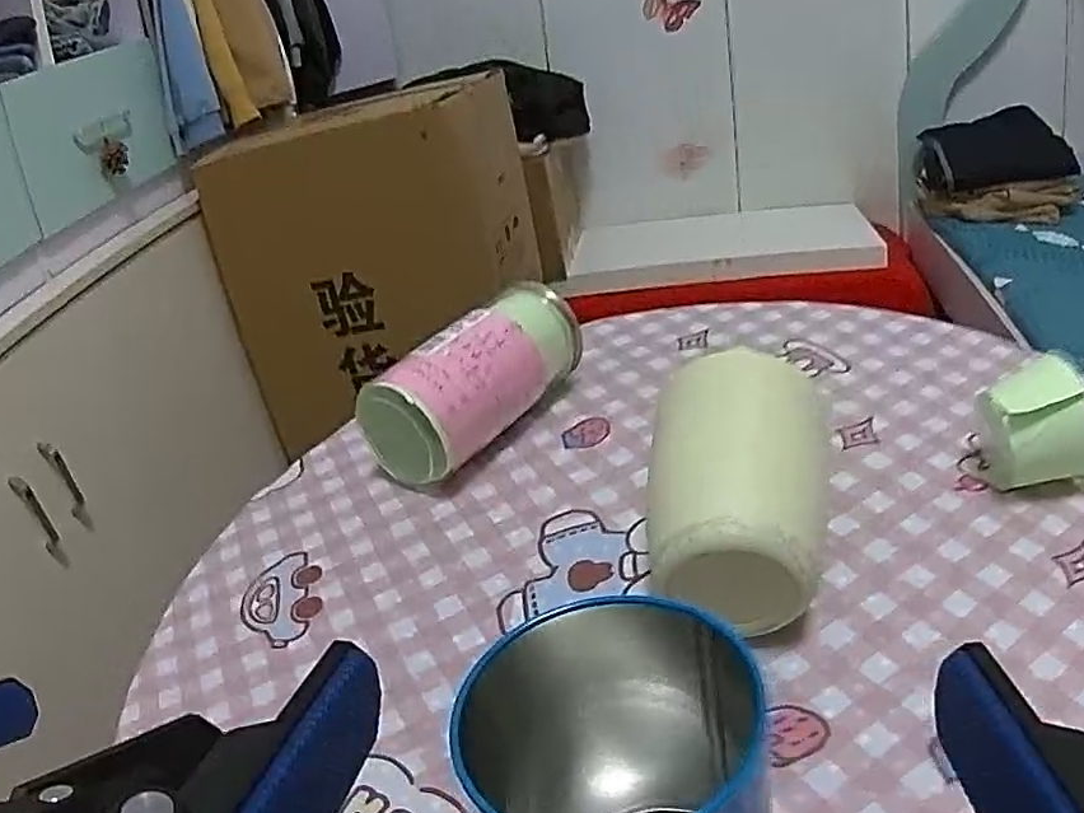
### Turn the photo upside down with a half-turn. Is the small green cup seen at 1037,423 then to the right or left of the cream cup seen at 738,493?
left

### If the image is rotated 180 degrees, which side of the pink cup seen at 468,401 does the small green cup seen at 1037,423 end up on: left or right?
left

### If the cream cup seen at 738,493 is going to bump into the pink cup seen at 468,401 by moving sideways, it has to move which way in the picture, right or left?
left

